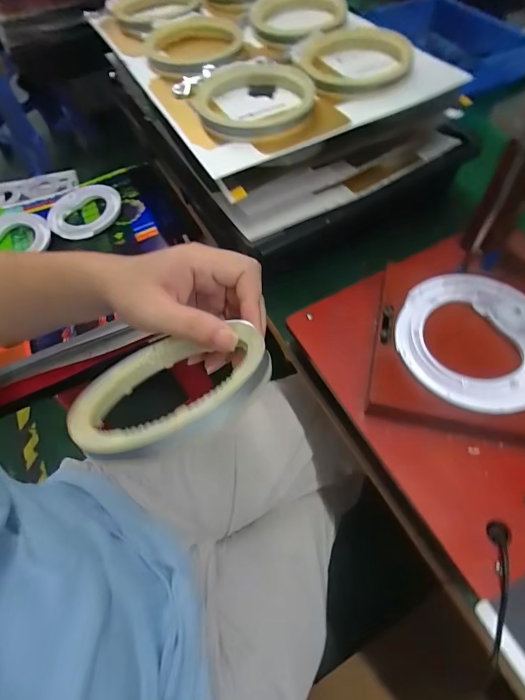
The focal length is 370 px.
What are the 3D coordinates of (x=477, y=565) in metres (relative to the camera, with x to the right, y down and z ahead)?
(0.157, 0.155, 0.267)

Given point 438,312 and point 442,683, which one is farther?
point 442,683

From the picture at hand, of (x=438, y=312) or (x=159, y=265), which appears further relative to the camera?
(x=438, y=312)

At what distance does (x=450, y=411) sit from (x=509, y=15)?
0.99m

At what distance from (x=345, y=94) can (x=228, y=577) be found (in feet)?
1.78

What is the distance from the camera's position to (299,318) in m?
0.39

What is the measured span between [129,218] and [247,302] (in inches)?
21.67

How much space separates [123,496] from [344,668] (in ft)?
1.71

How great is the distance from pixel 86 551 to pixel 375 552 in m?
0.55

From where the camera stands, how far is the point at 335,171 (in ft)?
1.44

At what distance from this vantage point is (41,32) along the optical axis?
74.4 centimetres

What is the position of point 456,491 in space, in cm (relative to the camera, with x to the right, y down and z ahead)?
(15.4, 11.1, 29.2)

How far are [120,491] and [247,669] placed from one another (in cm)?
22.9

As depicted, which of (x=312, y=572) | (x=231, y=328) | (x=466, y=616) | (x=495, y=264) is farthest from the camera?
(x=312, y=572)

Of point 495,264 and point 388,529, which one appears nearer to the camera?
point 495,264

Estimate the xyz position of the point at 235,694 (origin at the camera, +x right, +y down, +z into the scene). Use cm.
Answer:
(-2.5, 33.0, 36.6)

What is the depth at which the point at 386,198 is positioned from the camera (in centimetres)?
44.0

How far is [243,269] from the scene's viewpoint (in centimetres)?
26.3

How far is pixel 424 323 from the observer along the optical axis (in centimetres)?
33.2

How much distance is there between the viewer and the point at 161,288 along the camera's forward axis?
10.75 inches

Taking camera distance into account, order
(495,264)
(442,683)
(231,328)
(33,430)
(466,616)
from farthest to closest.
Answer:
1. (33,430)
2. (442,683)
3. (495,264)
4. (466,616)
5. (231,328)

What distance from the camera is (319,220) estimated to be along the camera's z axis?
0.42 m

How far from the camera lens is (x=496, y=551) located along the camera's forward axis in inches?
10.63
